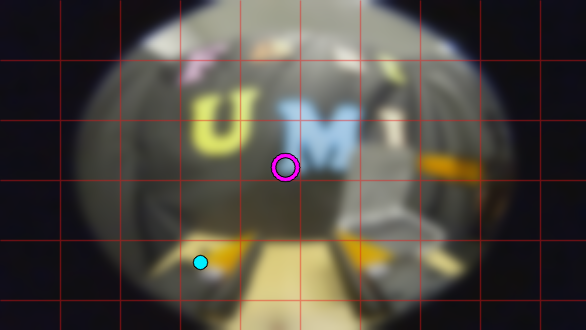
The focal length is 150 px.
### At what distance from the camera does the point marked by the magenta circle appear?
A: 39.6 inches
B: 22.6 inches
B

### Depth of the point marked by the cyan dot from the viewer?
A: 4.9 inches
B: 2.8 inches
B

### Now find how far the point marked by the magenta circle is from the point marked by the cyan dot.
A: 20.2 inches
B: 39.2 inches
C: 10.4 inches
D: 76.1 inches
A

